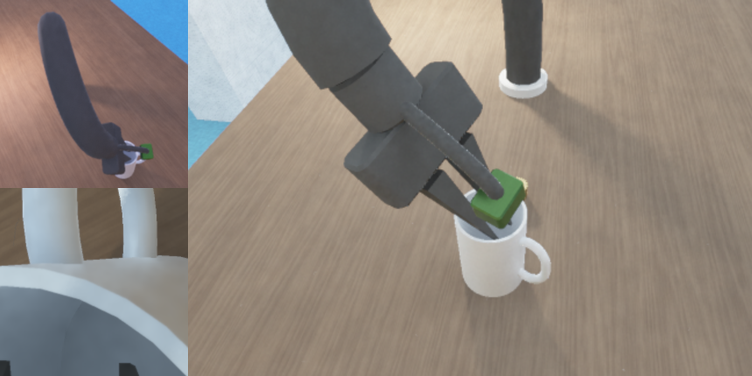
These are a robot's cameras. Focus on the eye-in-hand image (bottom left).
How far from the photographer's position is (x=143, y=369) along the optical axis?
19.5cm

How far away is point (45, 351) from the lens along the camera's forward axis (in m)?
0.189

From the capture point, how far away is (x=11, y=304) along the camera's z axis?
137mm

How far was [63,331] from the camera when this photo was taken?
7.84 inches
